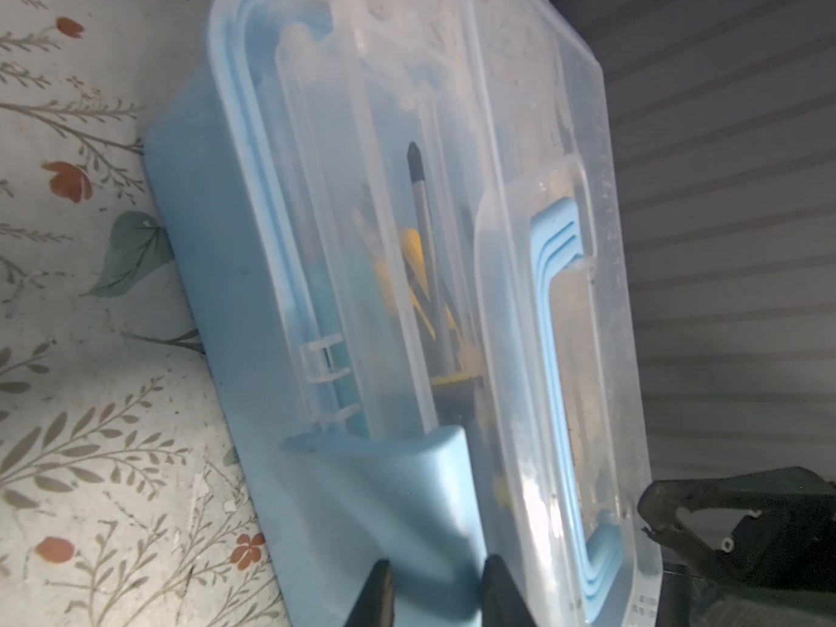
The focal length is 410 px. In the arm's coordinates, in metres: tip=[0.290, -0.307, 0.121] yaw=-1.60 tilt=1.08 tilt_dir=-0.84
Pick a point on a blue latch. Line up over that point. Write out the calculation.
Blue latch: at (408, 487)
Spot straight below the gripper: (433, 583)
Error right in the picture ~ -0.013 m
Error up in the picture ~ 0.022 m
Picture right, in the arm's axes = (cos(yaw), sin(yaw)) = (cos(-1.60), sin(-1.60)) = (-0.029, -1.000)
Picture up, in the arm's axes = (-sin(yaw), cos(yaw)) = (1.000, -0.029)
Move = error right * picture right + error up * picture up = -0.013 * (-0.029, -1.000) + 0.022 * (1.000, -0.029) = (0.022, 0.012) m
Target = tip + move = (0.290, -0.307) + (0.022, 0.012) = (0.312, -0.295) m
Length of the move = sqrt(0.022**2 + 0.012**2) = 0.025 m
Lined up already (within 0.02 m)? 0.025 >= 0.02, so no
